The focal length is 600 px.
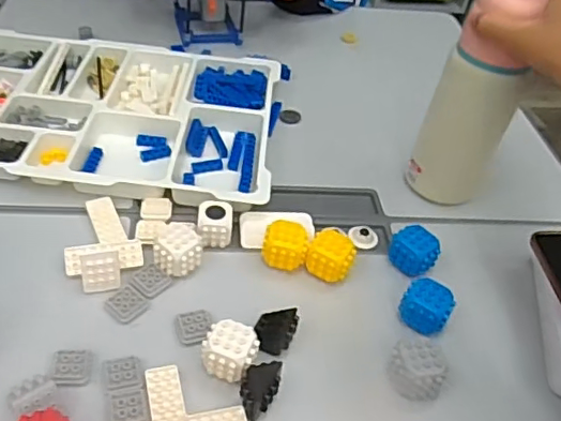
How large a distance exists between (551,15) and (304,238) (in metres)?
0.251

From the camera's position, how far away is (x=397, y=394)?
1.481ft

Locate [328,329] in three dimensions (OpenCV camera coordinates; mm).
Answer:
(37, 95, 487)

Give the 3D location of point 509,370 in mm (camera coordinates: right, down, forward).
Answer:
(175, 123, 484)

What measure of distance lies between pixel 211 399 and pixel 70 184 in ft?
0.839

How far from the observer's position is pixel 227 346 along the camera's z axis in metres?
0.426

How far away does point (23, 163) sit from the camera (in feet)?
1.761

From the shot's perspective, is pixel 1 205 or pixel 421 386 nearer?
pixel 421 386

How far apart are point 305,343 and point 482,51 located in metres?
0.286

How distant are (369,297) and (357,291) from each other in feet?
0.037

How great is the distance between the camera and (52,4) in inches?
33.37

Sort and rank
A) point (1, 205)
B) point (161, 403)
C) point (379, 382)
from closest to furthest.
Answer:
1. point (161, 403)
2. point (379, 382)
3. point (1, 205)

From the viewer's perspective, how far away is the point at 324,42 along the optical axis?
0.848 meters

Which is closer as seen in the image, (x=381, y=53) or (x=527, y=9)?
(x=527, y=9)

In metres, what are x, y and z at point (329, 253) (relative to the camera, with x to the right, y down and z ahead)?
(0.040, 0.035, 0.505)

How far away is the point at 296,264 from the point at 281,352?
0.082m

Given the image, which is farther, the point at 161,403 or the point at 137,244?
the point at 137,244

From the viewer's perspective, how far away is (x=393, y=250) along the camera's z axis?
0.537 m

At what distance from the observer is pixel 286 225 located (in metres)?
0.513

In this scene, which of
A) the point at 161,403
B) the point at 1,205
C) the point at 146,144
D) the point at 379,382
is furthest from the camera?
the point at 146,144

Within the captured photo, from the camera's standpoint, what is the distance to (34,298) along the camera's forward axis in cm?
46.4

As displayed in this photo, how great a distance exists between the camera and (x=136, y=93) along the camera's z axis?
2.239 feet

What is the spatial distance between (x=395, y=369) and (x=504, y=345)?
0.362 feet
